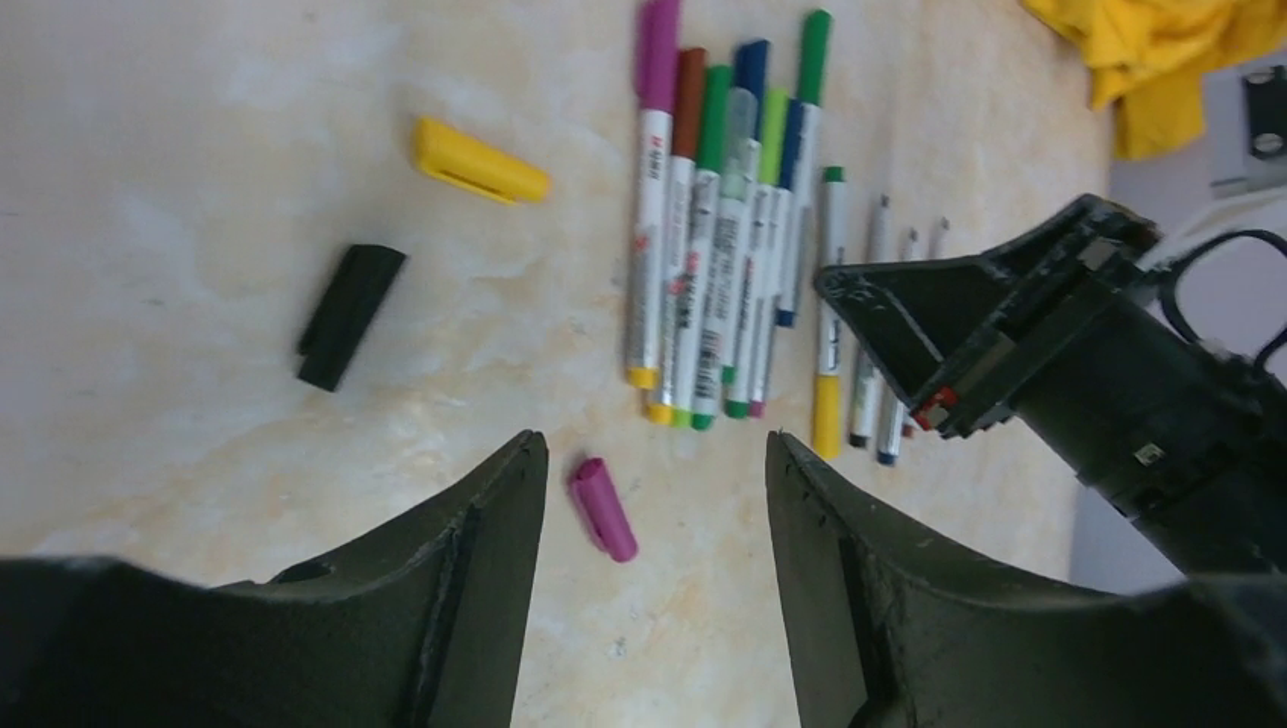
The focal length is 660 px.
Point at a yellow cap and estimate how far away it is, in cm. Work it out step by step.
Position in the image: (457, 160)
Edges: (415, 139), (541, 199)
Size in the image = √((541 − 415)² + (199 − 139)²) = 140 px
Physical size ≈ 4.1 cm
Depth = focal length × physical size / size in the image = 660 × 4.1 / 140 = 19.3 cm
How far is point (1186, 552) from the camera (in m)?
0.209
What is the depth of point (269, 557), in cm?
17.2
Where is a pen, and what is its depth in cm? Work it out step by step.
Position in the image: (694, 56)
Edges: (661, 424), (694, 49)
Size in the image = √((694 − 661)² + (424 − 49)²) = 376 px
Physical size ≈ 14.0 cm
Depth = focal length × physical size / size in the image = 660 × 14.0 / 376 = 24.6 cm
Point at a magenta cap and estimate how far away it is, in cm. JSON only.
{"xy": [592, 486], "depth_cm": 22.9}
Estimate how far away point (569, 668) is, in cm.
24.3
